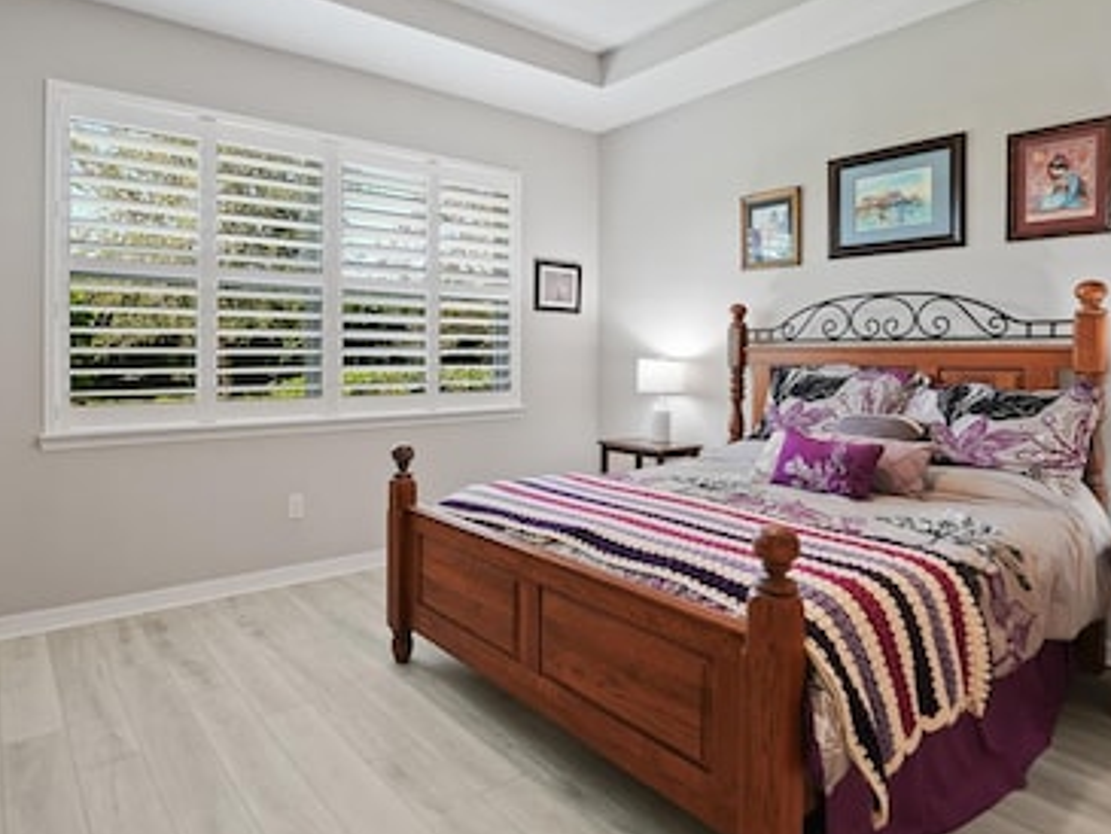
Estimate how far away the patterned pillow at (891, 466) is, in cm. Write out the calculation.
Edges: (831, 435), (928, 444)
True span ≈ 36.2 cm
Apparent span = √((928 − 831)² + (444 − 435)²) = 97 px
Focal length ≈ 750 px
Distance = focal length × true span ÷ apparent span = 750 × 36.2 ÷ 97 = 279.9 cm
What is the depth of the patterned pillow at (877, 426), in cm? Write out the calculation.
Edges: (826, 429), (928, 435)
True span ≈ 42.1 cm
Apparent span = √((928 − 826)² + (435 − 429)²) = 102 px
Distance = focal length × true span ÷ apparent span = 750 × 42.1 ÷ 102 = 309.6 cm
